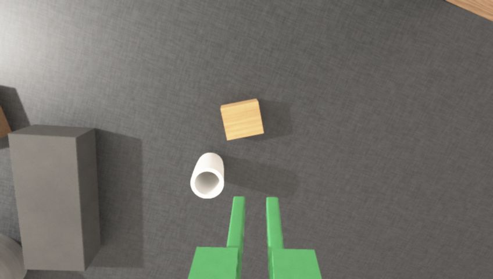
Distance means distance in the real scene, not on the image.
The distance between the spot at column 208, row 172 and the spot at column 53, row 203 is 176 mm.
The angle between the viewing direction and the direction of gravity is 15 degrees.
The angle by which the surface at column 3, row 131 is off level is 90 degrees.
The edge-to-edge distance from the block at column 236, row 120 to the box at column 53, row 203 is 154 mm.
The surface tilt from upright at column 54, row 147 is 90 degrees.
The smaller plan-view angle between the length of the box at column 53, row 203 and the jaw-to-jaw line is 86 degrees.
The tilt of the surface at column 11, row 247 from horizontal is 83 degrees.
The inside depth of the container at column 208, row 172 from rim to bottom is 55 mm.
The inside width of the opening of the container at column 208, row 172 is 28 mm.
